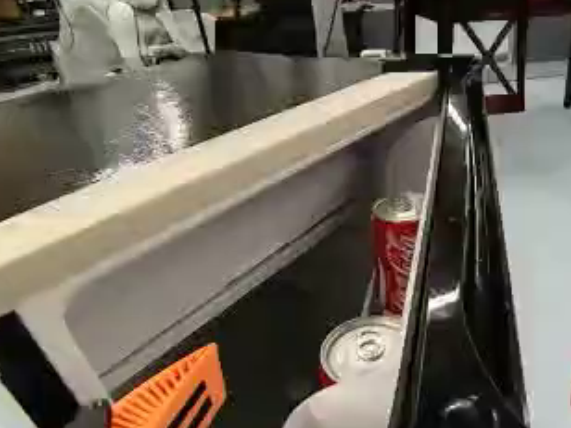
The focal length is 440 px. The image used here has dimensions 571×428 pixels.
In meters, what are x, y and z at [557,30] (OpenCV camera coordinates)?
(2.303, -1.603, 3.521)

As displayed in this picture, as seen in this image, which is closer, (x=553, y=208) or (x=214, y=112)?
(x=214, y=112)

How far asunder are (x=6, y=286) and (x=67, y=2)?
252.7cm

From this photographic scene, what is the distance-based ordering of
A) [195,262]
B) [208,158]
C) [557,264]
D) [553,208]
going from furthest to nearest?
[553,208] > [557,264] > [195,262] > [208,158]

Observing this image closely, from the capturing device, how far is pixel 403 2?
2.46 metres

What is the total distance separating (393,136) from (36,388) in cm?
42.5

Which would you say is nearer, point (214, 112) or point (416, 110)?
point (214, 112)

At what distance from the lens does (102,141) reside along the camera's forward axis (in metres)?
0.38

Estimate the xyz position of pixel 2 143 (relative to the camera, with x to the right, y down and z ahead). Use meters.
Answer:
(-0.209, -0.051, 0.413)

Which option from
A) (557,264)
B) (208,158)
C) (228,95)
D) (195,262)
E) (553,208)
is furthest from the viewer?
(553,208)

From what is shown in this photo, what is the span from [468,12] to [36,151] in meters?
2.06

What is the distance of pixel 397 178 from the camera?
56.4cm

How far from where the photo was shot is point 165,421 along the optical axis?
145 millimetres

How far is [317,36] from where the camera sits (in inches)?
81.86

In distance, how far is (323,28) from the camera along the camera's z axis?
2.04 meters

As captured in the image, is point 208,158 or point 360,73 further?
point 360,73

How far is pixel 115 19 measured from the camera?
2425 mm

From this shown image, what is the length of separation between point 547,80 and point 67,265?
436.1 centimetres

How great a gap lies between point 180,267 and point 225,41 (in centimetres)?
263.2

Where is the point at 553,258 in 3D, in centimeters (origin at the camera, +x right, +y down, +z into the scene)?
(95.2, 15.3, 141.2)

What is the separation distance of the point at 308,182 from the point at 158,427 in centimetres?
36.8

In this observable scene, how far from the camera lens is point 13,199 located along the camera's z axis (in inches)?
11.92

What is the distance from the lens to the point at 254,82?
51.8cm
